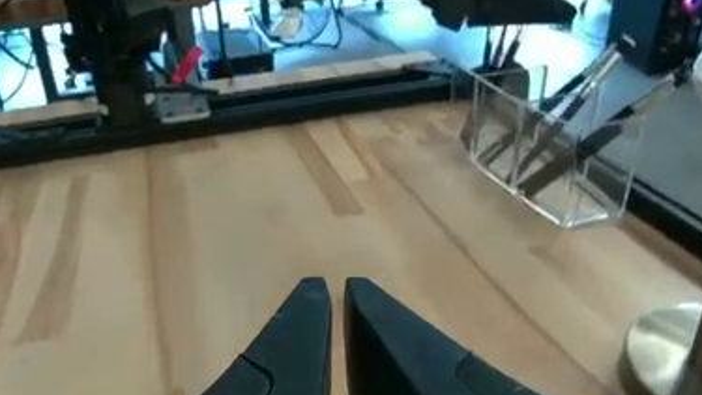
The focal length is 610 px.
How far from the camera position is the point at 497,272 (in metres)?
0.410

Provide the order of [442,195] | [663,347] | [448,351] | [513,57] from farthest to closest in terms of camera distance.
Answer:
[513,57] → [442,195] → [663,347] → [448,351]

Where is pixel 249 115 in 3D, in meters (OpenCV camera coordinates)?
(-0.107, -0.086, 0.632)

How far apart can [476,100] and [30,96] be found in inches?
84.28

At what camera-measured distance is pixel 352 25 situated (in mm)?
3847

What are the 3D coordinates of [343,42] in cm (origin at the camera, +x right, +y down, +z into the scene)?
(-5.2, -90.8, 359.2)

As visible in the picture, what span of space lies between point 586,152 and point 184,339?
0.307 metres

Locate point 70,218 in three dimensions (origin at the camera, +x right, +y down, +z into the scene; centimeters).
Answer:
(-23.2, 1.7, 48.2)

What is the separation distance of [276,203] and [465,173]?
0.541ft

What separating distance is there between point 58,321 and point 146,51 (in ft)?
1.005

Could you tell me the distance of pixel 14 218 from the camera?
0.484 meters

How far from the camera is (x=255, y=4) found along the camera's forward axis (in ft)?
11.332

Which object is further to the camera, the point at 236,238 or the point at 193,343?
the point at 236,238

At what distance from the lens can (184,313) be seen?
37.7 centimetres

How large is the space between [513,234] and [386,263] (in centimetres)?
9.8

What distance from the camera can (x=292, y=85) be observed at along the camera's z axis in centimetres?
70.1

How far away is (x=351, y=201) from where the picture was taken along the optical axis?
0.497 metres

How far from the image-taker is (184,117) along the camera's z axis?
2.024 feet

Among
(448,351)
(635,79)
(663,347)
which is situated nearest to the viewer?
(448,351)

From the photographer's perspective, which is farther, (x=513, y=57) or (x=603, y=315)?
(x=513, y=57)

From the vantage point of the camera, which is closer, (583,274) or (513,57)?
(583,274)

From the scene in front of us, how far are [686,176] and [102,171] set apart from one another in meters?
2.200

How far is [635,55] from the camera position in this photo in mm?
3231
